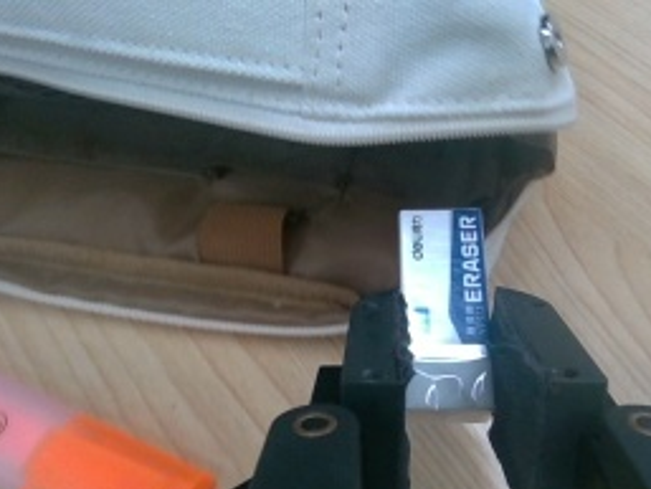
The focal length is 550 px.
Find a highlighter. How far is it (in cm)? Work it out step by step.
Position in the image: (44, 449)
Edge pixels: (0, 485), (43, 396)
Size in pixels = sqrt((43 - 0)^2 + (485 - 396)^2) = 99 px
Physical size: about 2.4 cm
Depth = focal length * physical size / size in pixels = 550 * 2.4 / 99 = 13.3 cm
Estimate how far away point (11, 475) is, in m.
0.138
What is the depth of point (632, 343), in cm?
15.1
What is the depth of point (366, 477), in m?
0.077
